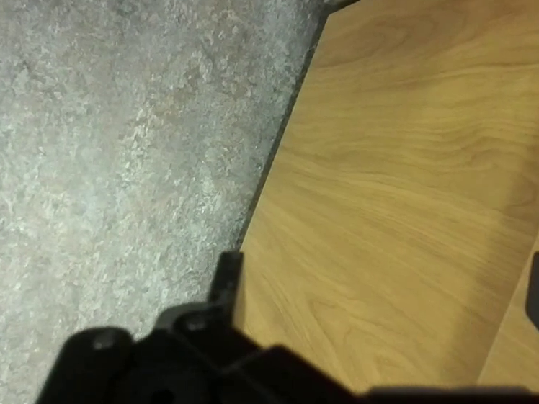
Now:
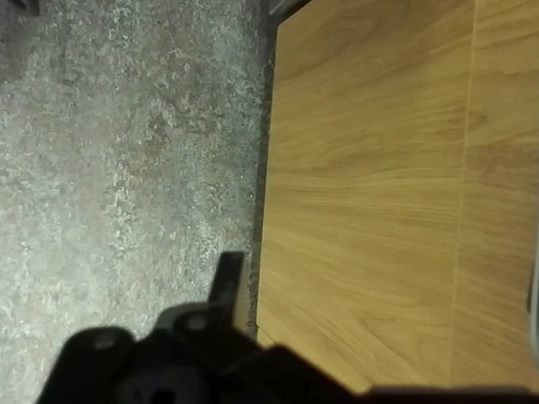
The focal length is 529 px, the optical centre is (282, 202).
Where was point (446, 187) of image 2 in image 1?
[410, 200]
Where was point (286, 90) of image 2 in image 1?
[317, 77]
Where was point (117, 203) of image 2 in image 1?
[135, 137]
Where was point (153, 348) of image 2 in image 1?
on the gripper
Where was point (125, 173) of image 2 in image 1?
[149, 111]
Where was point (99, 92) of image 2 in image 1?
[147, 30]
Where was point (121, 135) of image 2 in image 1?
[156, 76]
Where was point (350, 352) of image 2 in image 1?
[293, 328]
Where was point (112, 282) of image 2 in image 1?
[110, 208]
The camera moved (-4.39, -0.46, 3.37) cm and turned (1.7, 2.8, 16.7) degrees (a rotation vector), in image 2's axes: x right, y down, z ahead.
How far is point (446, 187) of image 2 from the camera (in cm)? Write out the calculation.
In image 1: (410, 200)
Lens distortion: small
With the camera's turn undone = (410, 200) rotated by (-1.7, -2.8, -16.7) degrees = (380, 183)
Shift in x = 380 - 446 = -66 px
Pixels from centre = 380 - 282 = 98 px
Depth = (focal length * move right - pixels from centre * move ahead) / shift = (529 * (-4.39) - 98 * 3.37) / (-66) = (-2322.31 - 330.26) / (-66) = -2652.57 / (-66) = 40.2 cm
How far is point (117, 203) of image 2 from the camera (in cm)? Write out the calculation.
In image 1: (135, 137)
Lens distortion: small
With the camera's turn undone = (135, 137) rotated by (-1.7, -2.8, -16.7) degrees = (97, 201)
Shift in x = 97 - 117 = -20 px
Pixels from centre = 97 - 282 = -185 px
Depth = (focal length * move right - pixels from centre * move ahead) / shift = (529 * (-4.39) - (-185) * 3.37) / (-20) = (-2322.31 - (-623.45)) / (-20) = -1698.86 / (-20) = 84.9 cm
